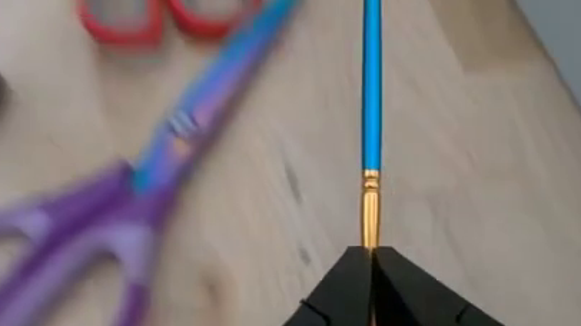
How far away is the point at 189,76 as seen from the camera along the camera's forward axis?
7.42 inches

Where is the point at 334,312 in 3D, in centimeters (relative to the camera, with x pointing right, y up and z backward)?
(0.7, -2.3, -7.0)

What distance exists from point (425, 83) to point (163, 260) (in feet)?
0.39

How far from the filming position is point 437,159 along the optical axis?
0.547 feet

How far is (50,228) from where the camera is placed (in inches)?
6.02

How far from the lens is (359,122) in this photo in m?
0.18

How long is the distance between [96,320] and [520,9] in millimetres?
208

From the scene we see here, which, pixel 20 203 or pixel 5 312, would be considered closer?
pixel 5 312

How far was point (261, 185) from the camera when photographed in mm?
165

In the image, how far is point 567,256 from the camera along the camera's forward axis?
5.79 inches

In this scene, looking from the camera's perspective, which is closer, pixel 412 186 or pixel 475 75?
pixel 412 186

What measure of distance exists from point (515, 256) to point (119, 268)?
0.13 metres

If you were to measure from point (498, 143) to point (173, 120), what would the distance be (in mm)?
120

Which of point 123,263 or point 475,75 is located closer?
point 123,263

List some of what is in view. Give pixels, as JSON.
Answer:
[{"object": "teal shaft", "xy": [372, 56]}]

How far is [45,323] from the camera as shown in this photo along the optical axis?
5.67 inches

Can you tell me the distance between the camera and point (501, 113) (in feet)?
0.57

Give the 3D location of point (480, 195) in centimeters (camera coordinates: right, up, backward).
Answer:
(6.8, -1.1, -15.9)
